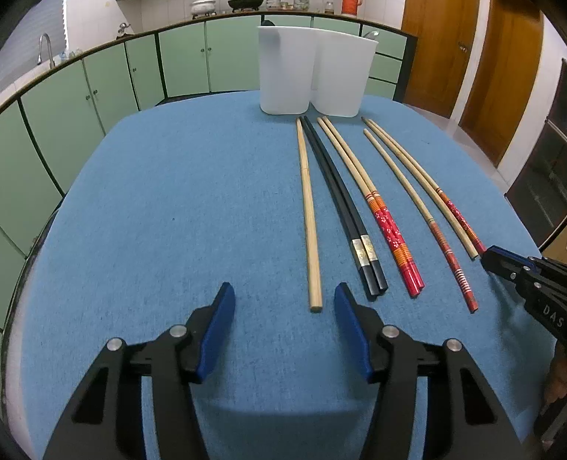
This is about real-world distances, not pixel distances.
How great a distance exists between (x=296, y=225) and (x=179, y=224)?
0.282ft

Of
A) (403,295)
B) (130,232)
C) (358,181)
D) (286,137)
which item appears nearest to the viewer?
(403,295)

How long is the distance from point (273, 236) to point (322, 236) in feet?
0.108

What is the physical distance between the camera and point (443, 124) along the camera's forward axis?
174.6cm

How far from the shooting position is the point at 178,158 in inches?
8.32

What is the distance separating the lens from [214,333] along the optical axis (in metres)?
0.080

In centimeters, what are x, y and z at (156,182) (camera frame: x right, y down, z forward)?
(-11.9, -4.5, 18.7)

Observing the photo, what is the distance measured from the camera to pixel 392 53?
1.220 meters

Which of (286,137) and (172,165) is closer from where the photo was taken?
(172,165)

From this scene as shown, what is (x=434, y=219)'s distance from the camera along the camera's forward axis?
0.552 feet

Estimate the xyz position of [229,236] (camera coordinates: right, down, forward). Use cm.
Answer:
(-3.6, 0.4, 15.1)

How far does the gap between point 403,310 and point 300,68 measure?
27.0 centimetres

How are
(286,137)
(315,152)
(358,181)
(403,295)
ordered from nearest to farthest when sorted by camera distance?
(403,295)
(358,181)
(315,152)
(286,137)

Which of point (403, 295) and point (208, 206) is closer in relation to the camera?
point (403, 295)

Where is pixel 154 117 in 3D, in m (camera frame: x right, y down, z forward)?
(-0.206, -0.181, 0.290)

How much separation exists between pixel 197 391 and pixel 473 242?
230 millimetres

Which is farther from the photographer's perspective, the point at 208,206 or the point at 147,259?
the point at 208,206

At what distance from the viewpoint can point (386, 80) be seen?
1424 millimetres

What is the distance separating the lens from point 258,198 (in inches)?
6.85

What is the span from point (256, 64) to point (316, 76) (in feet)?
5.560

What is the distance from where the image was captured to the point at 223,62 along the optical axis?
145.4 cm

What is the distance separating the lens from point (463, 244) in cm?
15.0

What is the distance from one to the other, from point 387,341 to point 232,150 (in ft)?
0.694
